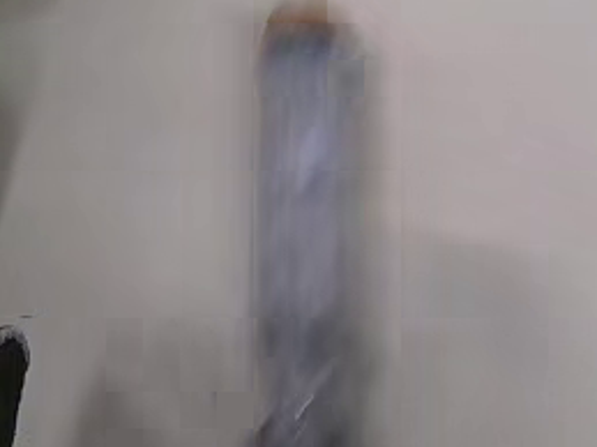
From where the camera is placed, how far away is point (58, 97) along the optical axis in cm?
13.4

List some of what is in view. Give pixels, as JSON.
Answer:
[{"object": "clear-handled screwdriver", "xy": [305, 282]}]

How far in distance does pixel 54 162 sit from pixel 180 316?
3.0cm

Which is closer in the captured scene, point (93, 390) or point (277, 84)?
point (93, 390)

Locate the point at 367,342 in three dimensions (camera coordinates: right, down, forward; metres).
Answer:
(0.009, 0.016, 0.121)

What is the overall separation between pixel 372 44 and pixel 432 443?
0.063 m

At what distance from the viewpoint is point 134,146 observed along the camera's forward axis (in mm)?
131

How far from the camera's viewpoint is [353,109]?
13.7 centimetres

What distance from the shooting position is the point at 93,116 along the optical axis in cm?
13.3

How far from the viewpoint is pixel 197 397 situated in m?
0.115

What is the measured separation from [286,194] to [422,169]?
0.021 m

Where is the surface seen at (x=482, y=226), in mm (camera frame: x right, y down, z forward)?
(26, 1, 131)

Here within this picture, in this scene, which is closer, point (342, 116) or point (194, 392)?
point (194, 392)

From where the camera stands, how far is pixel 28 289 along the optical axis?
4.72 inches

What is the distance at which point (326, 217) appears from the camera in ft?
0.422

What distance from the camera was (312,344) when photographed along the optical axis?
4.72 inches

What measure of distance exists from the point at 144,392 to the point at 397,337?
0.113 feet
